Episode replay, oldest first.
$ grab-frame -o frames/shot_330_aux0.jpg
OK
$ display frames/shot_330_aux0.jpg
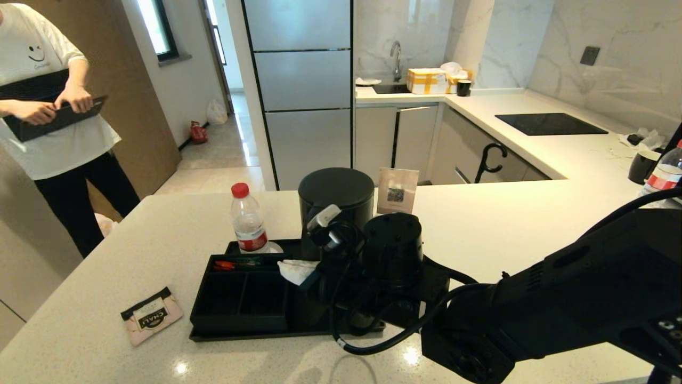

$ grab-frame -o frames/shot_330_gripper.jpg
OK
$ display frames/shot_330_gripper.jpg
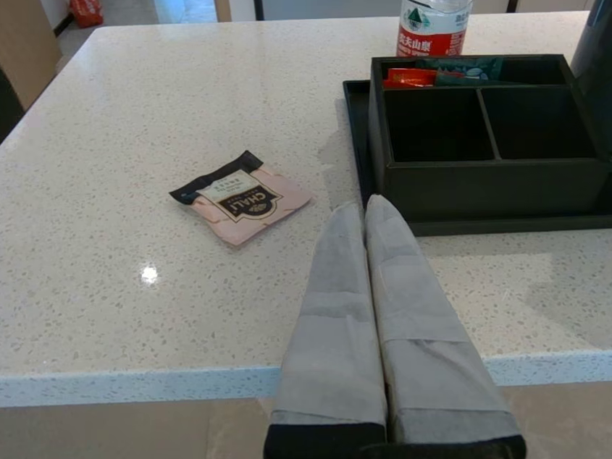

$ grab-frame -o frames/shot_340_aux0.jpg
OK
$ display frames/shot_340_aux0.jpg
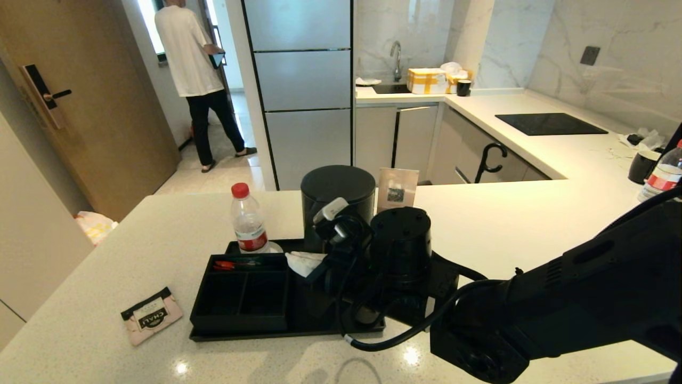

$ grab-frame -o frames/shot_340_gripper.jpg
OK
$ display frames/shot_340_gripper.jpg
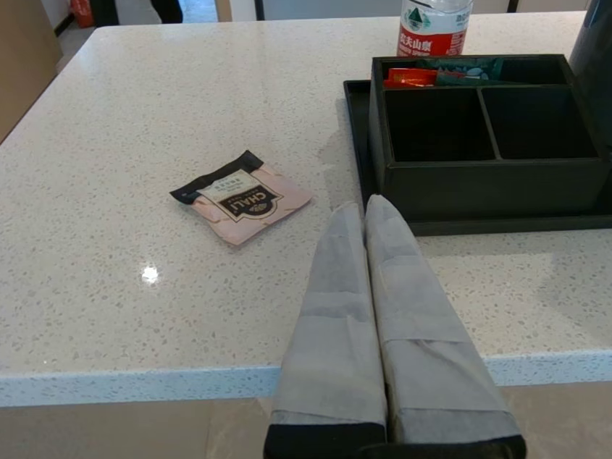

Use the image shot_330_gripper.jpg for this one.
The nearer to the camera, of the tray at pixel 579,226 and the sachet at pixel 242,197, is the tray.
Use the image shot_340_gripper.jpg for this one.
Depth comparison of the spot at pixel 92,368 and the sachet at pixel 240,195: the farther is the sachet at pixel 240,195.
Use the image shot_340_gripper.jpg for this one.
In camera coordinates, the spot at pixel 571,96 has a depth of 34 cm.
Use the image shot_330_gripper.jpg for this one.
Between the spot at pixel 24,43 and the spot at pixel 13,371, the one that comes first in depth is the spot at pixel 13,371.
